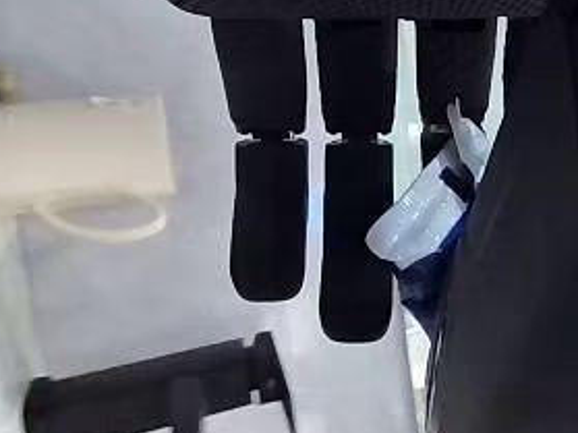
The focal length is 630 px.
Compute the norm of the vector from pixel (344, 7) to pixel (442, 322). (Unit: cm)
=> Looks like 4.6 cm.
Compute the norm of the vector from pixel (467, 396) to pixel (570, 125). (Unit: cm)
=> Looks like 3.8 cm.
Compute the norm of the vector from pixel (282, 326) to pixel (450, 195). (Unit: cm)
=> Looks like 49.5 cm.
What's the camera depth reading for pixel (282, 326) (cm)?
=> It's 59.5 cm away.
